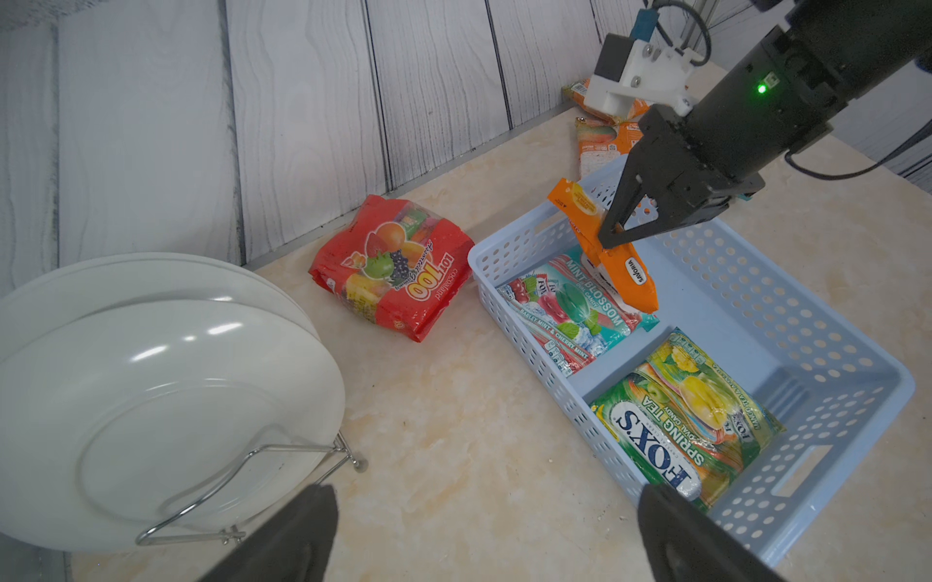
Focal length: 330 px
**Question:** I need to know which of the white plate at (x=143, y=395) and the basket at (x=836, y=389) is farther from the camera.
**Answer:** The basket

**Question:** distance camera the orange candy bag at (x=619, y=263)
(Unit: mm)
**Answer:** About 288 millimeters

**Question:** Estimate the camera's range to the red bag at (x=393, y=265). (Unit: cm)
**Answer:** About 37.1 centimeters

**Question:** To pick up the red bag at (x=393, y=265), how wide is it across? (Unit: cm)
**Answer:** About 15.0 centimeters

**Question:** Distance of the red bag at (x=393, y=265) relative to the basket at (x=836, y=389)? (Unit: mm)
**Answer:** About 470 millimeters

